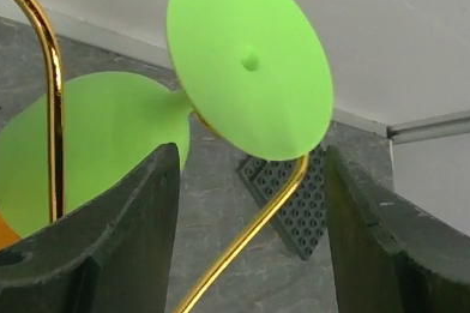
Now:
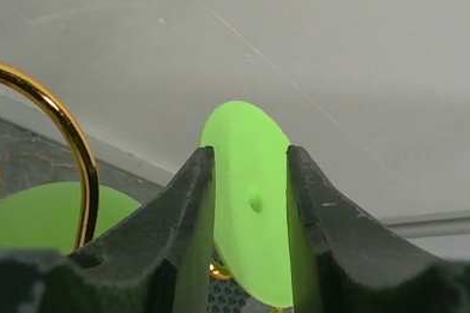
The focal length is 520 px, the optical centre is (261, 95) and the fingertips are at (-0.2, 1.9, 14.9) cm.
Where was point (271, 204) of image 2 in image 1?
[274, 66]
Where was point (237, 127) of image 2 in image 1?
out of view
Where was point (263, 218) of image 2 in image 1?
[260, 75]
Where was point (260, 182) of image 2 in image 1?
[256, 42]
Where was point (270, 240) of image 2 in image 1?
[275, 94]
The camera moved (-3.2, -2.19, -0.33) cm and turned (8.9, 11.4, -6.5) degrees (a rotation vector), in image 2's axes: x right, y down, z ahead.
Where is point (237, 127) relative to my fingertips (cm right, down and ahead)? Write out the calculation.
Same point in image 1: out of view, so can't triangulate
Depth by eye: about 17.5 cm
Right of the camera = (x - centre x) * depth / focal length = (237 - 261) * 17.5 / 520 = -0.8 cm
Down from the camera = (y - centre y) * depth / focal length = (127 - 95) * 17.5 / 520 = 1.1 cm
From the fingertips = (right, down, depth) - fingertips = (-0.8, 1.1, 17.5) - (-0.2, 1.9, 14.9) = (-0.6, -0.8, 2.6) cm
If I closed now, would that point be between the fingertips? no
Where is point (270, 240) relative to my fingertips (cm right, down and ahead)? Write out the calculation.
Same point in image 1: (275, 94)
Lens distortion: small
Corrected for the turn = (275, 94) rotated by (-8.9, -11.4, 6.5) degrees = (166, 172)
Parallax in x = 166 - 270 = -104 px
Pixels from centre = 166 - 261 = -95 px
Depth = (focal length * move right - pixels from centre * move ahead) / parallax = (520 * (-3.2) - (-95) * (-0.33)) / (-104) = (-1664 - 31.35) / (-104) = -1695.35 / (-104) = 16.3 cm
Right of the camera = (x - centre x) * depth / focal length = (270 - 261) * 16.3 / 520 = 0.3 cm
Down from the camera = (y - centre y) * depth / focal length = (240 - 95) * 16.3 / 520 = 4.5 cm
From the fingertips = (right, down, depth) - fingertips = (0.3, 4.5, 16.3) - (-0.2, 1.9, 14.9) = (0.5, 2.6, 1.4) cm
If I closed now, would that point be between the fingertips? no
